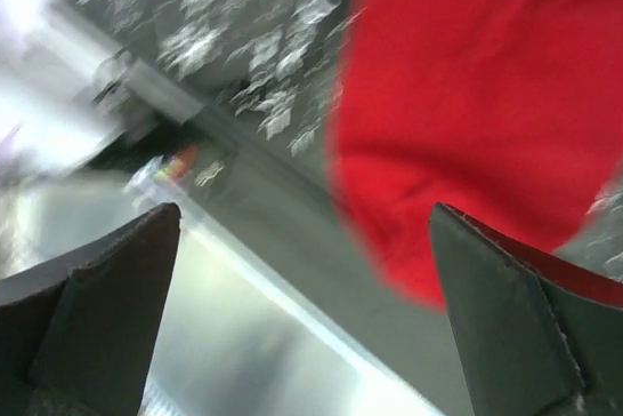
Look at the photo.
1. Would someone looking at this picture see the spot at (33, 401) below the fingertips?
Yes.
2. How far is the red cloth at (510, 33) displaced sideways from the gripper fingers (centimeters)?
Probably 15.7 centimeters right.
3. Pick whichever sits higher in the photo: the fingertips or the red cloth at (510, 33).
In the photo, the red cloth at (510, 33) appears higher than the fingertips.
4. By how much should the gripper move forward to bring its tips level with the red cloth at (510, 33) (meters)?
0.208 meters more.
